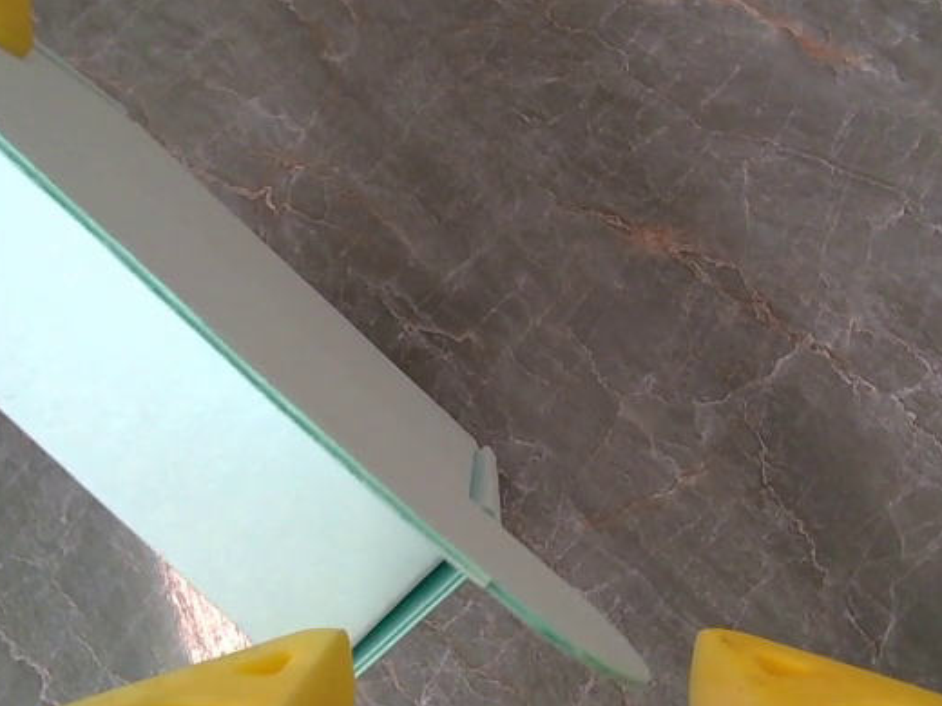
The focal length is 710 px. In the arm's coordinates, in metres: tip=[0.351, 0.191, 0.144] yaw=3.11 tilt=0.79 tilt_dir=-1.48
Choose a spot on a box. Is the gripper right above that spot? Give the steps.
Box: at (116, 384)
Going straight down, the gripper lands at: (574, 651)
Gap right in the image ≈ -0.062 m
Gap up in the image ≈ 0.040 m
Image right, in the arm's axes = (cos(yaw), sin(yaw)) = (cos(3.11), sin(3.11)) = (-1.000, 0.032)
Image up, in the arm's axes = (-sin(yaw), cos(yaw)) = (-0.032, -1.000)
Move = gap right * image right + gap up * image up = -0.062 * (-1.000, 0.032) + 0.040 * (-0.032, -1.000) = (0.061, -0.042) m
Target = tip + move = (0.351, 0.191) + (0.061, -0.042) = (0.412, 0.149) m
Length of the move = sqrt(0.061^2 + (-0.042)^2) = 0.074 m
Lined up (within 0.02 m)? 0.074 >= 0.02, so no
